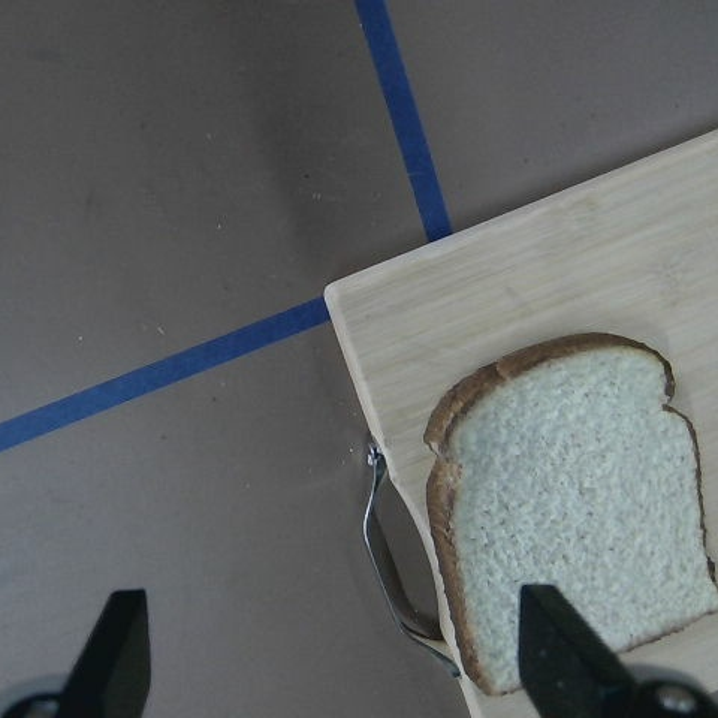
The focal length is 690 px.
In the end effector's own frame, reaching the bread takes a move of 4 in to the right, 0 in up and 4 in forward.
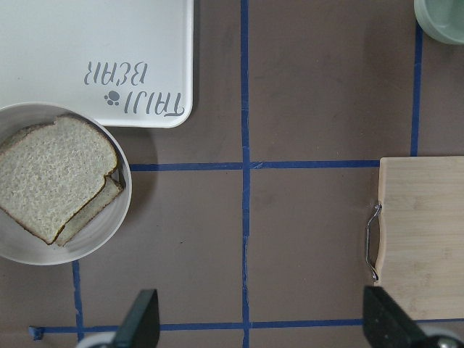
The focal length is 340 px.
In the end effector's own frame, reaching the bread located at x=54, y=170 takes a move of 9 in to the left, 2 in up and 10 in forward.
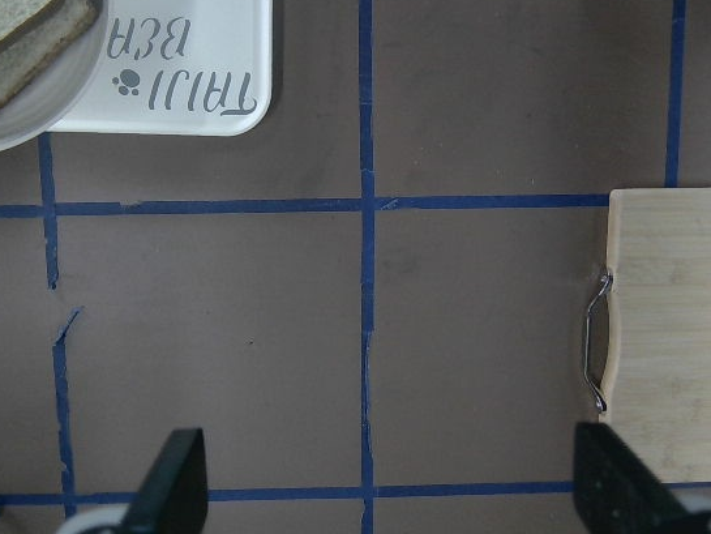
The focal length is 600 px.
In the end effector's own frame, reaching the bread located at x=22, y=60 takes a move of 8 in to the left, 5 in up and 8 in forward.
